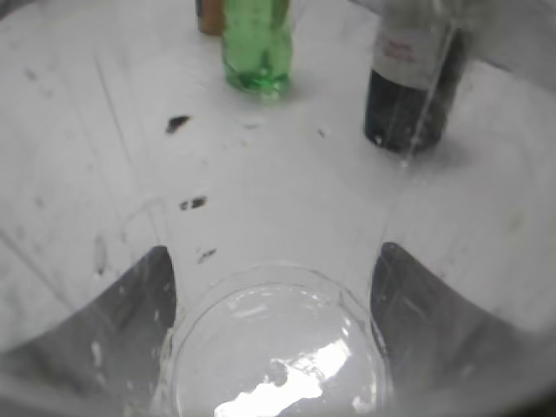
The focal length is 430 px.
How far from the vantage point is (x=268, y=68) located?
1.179 ft

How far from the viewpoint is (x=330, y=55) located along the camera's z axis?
1.330 feet

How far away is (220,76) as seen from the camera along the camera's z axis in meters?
0.373

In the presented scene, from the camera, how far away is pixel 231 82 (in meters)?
0.365

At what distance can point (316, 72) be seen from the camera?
0.380 m

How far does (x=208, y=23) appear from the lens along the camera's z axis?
0.431 m

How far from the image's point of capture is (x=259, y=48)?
350 millimetres

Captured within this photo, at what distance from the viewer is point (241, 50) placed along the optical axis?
355 mm

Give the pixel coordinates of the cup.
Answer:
[278, 347]
